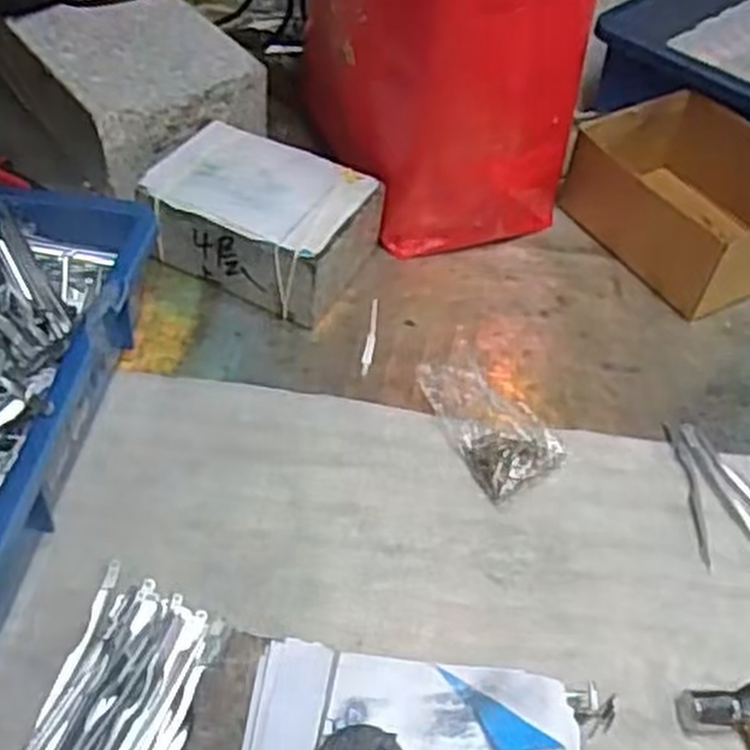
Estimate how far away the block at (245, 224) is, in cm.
64.1
